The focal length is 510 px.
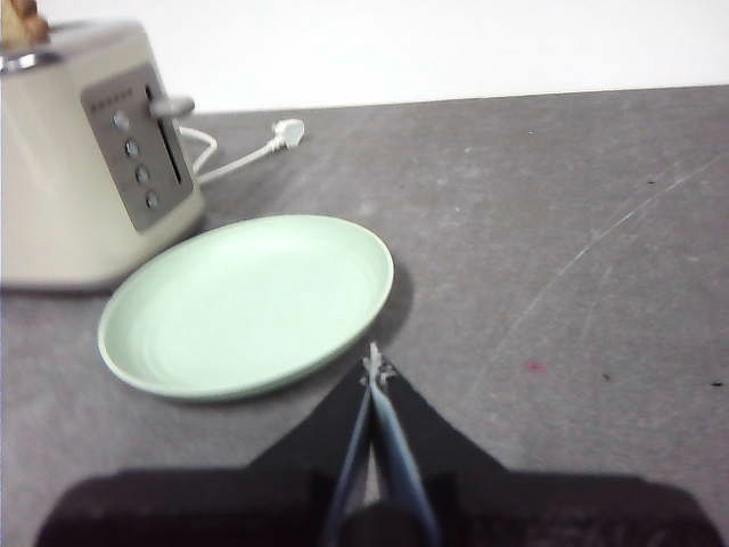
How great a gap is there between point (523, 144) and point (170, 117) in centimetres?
36.0

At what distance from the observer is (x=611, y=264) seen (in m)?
0.359

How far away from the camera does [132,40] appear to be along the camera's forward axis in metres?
0.379

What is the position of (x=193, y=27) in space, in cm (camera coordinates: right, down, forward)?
(-26.9, -36.4, 76.9)

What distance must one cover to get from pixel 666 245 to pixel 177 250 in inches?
14.45

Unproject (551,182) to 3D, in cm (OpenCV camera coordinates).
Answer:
(16.5, -8.2, 47.6)

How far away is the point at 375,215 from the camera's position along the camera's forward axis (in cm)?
47.2

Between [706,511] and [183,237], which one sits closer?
[706,511]

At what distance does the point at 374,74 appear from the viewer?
0.739 m

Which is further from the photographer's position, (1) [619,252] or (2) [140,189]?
(2) [140,189]

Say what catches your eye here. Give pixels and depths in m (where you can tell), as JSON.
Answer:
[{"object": "white power cord", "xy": [230, 165]}, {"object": "toaster", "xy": [85, 160], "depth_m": 0.356}]

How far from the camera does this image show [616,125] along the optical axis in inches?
22.39

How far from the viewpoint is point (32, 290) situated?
42.1cm

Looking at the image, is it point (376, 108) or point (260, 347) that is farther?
point (376, 108)

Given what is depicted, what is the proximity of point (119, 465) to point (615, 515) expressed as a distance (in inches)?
11.08

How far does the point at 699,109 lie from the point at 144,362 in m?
0.613

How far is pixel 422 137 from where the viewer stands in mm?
626

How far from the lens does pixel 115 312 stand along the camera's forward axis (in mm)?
352
